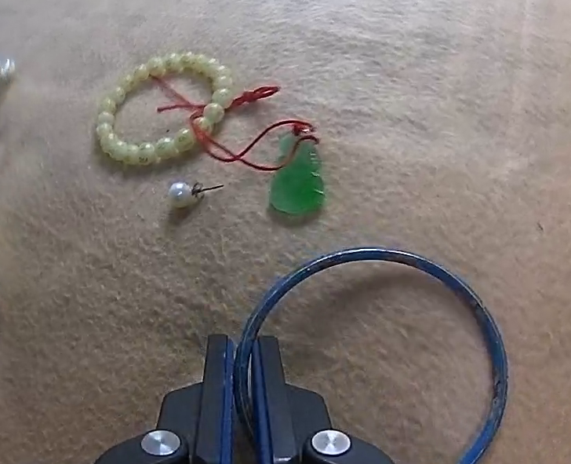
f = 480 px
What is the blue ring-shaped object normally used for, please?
Wearing around the wrist

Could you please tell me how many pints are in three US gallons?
There are 24 US pints in three US gallons.

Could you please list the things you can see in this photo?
I can see a pale beaded bracelet, a green pendant on a red cord, a pearl earring, part of another shiny item at the left edge, and a blue bangle between gripper jaws, all over a beige fuzzy cloth.

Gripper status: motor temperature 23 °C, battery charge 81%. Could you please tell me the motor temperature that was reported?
The reported motor temperature is 23 °C.

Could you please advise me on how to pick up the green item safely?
Please grip it gently by its sides and lift it slowly, as it could chip if squeezed hard or dropped.

Camera-to-green pendant at (299, 187) range?
155 mm.

Report the depth value at the pearl earring at (182, 193).
158 mm.

